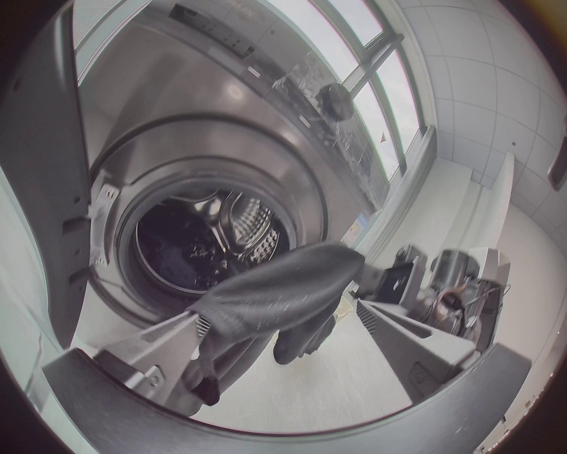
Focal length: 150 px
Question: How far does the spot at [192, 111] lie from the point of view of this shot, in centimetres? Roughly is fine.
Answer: It's roughly 13cm from the lens.

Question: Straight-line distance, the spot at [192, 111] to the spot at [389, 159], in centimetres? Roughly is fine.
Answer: Looks like 223cm.

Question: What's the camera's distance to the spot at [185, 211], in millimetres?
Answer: Somewhere near 437mm.

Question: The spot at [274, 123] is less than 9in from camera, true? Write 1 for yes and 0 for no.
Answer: 1

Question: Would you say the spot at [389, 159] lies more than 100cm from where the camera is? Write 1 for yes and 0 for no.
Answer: 1

